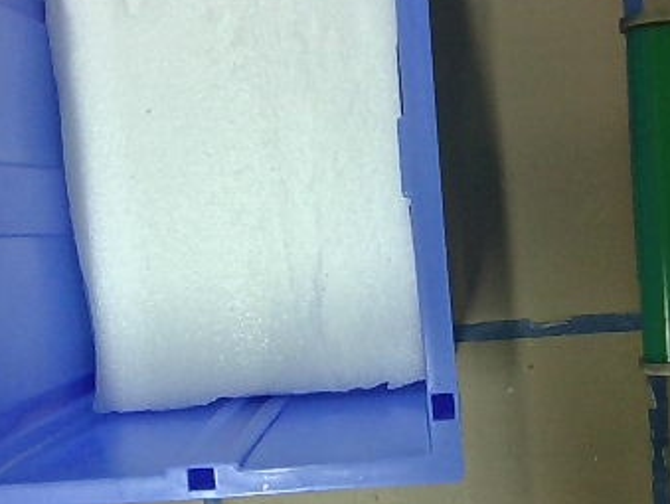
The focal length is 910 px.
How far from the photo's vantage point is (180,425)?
42.4 centimetres

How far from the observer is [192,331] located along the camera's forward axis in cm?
45.6

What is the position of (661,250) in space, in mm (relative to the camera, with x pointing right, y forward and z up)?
(146, 403, 1)

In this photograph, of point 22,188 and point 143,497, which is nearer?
point 143,497

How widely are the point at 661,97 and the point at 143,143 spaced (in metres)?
0.244

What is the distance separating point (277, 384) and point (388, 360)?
0.056 metres

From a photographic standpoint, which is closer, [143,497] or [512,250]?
[143,497]

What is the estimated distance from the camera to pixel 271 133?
1.475 feet

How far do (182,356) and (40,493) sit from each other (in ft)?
0.363

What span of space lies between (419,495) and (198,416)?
0.129 meters

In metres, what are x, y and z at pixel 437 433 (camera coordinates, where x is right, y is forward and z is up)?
(0.039, 0.347, -0.070)

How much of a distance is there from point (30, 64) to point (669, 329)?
1.055ft

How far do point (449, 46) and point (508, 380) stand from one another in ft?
0.577

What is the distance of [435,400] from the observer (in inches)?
13.60

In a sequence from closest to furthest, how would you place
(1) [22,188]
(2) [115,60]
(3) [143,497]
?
(3) [143,497], (1) [22,188], (2) [115,60]

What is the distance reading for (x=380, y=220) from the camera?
0.446 metres

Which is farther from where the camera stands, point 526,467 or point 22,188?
point 526,467

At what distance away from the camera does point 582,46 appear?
46.3cm

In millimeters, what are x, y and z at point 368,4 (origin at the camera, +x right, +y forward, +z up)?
(16, 443, 118)

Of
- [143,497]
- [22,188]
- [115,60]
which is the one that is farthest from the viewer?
[115,60]

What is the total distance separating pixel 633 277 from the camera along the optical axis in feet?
1.528

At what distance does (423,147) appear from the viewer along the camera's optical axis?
344mm

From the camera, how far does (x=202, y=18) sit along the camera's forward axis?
0.452m
